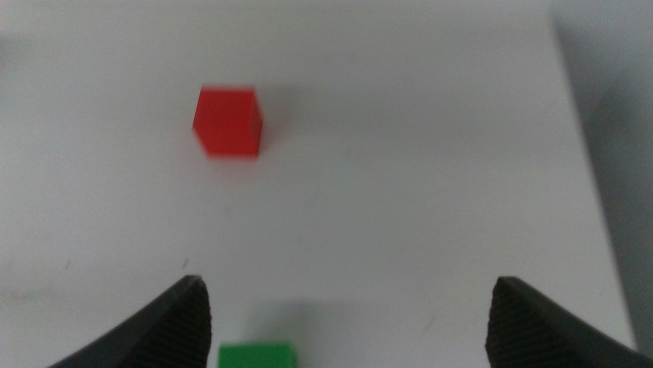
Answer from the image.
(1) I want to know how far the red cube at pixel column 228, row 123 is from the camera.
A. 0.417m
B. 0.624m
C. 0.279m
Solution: A
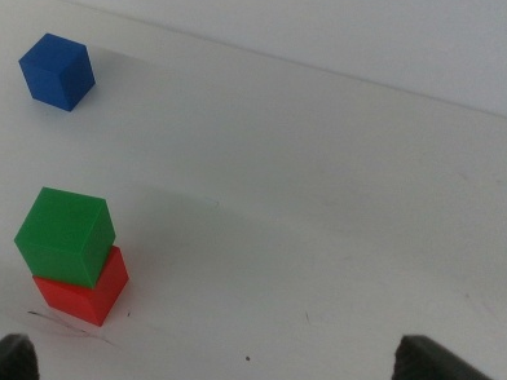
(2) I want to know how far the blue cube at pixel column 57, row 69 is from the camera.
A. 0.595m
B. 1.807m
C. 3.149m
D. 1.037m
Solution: A
